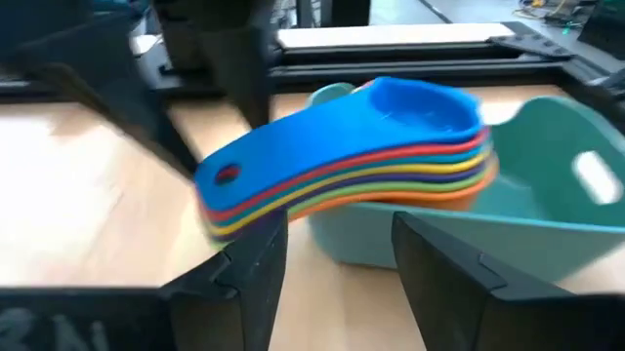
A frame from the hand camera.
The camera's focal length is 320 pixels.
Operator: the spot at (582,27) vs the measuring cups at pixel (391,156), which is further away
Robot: The spot at (582,27).
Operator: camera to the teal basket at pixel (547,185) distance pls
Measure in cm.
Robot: 18.4cm.
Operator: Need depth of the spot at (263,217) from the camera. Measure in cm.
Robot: 11.3cm.
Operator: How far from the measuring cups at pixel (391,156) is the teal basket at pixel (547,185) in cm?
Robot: 12.8cm.
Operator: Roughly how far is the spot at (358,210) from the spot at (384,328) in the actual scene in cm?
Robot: 6.1cm.
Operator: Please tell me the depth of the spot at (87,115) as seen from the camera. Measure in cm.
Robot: 29.2cm.
